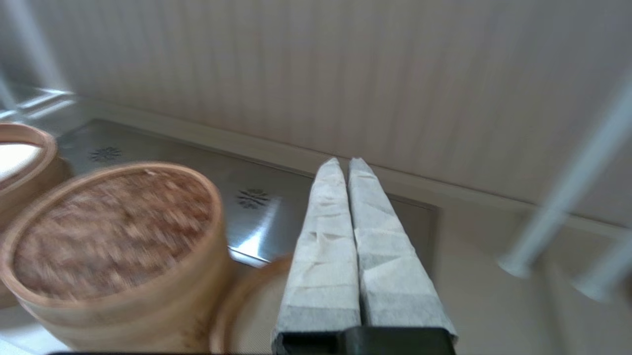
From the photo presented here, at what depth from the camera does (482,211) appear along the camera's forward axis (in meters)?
0.82

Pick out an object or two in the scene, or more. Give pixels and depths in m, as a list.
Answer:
- lid (110, 226): 0.449 m

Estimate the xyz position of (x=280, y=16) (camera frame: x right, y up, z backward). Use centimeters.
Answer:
(-8.5, 37.3, -72.7)

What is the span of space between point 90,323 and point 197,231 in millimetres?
157

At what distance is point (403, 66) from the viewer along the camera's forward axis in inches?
27.74

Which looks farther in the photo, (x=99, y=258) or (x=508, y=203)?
(x=508, y=203)

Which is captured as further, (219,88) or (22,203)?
(219,88)

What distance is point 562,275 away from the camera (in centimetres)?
66.9

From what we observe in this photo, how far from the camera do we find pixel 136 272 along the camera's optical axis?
15.63 inches

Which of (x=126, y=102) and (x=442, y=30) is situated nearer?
(x=442, y=30)

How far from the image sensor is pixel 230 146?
981 mm

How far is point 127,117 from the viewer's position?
43.90 inches

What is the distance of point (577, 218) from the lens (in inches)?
30.64

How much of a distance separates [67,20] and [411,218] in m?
1.16

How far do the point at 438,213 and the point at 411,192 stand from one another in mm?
93

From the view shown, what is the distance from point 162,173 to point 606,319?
0.86m

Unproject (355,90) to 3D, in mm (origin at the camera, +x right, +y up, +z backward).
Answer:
(91, 216, -783)

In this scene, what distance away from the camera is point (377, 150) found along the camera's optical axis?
0.87 meters
